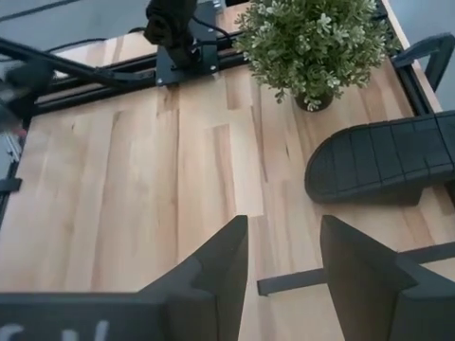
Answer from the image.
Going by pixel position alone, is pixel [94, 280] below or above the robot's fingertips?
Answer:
Pixel [94, 280] appears below the robot's fingertips in the image.
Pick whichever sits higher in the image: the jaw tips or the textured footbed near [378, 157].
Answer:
In the image, the textured footbed near [378, 157] appears higher than the jaw tips.
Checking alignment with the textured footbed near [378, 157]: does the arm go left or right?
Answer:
Going by the photo, right.
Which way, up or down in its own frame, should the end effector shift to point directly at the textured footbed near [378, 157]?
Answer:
You'd move down.
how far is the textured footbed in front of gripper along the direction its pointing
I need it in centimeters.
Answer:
I'd say 28.2 centimeters.
